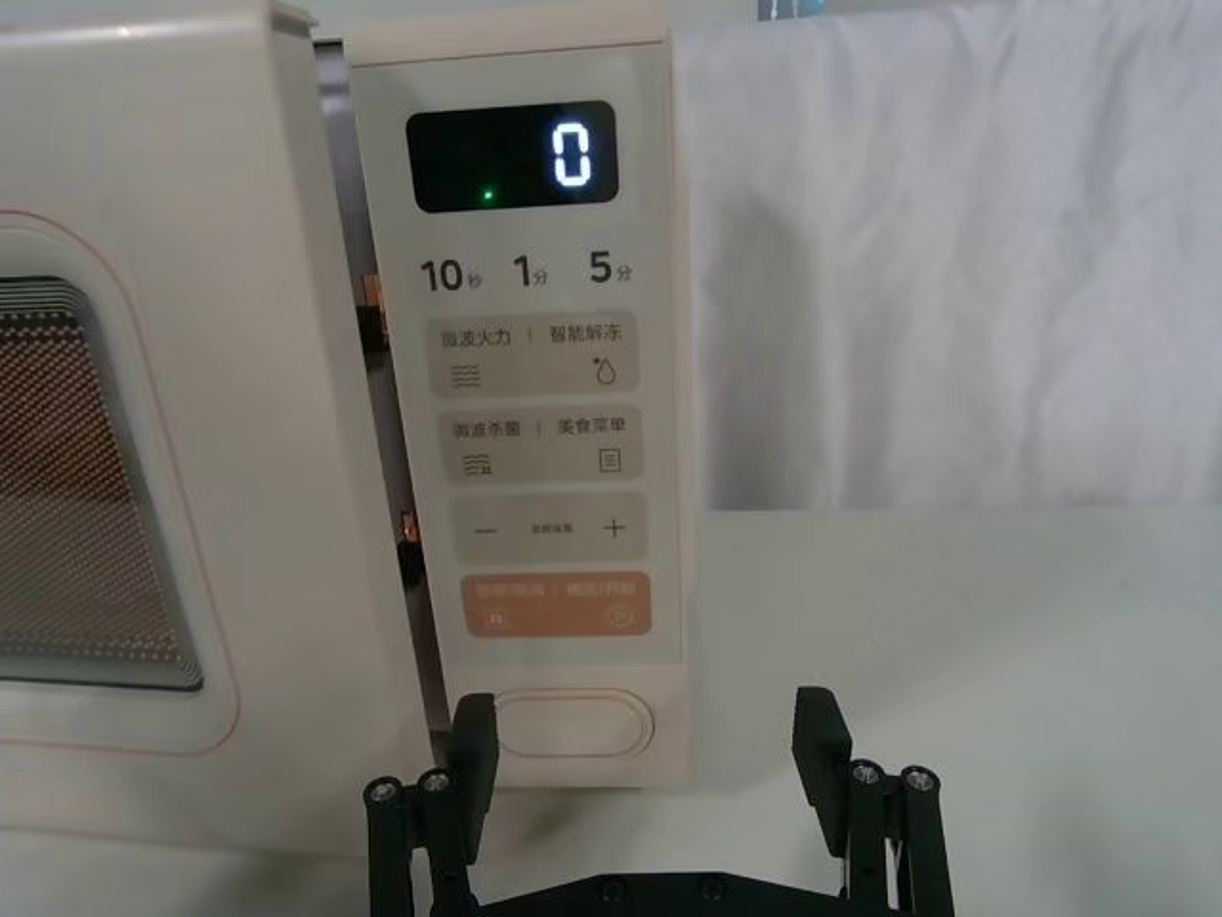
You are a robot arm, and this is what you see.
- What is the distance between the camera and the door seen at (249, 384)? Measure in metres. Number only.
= 0.162
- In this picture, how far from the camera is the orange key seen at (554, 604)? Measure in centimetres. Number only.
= 23.5
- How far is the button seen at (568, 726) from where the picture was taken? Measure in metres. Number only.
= 0.252
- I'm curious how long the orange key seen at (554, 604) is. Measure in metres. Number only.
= 0.059
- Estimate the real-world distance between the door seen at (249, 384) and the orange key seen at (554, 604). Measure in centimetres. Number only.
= 11.3
